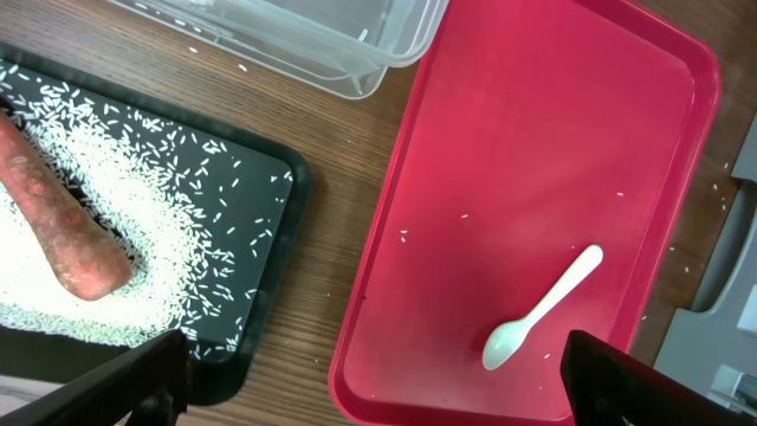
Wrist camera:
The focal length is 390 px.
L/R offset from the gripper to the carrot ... 176 mm left
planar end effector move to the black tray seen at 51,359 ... 217 mm left, 125 mm down
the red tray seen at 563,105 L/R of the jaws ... right
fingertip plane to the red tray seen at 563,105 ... 278 mm
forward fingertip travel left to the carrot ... 123 mm
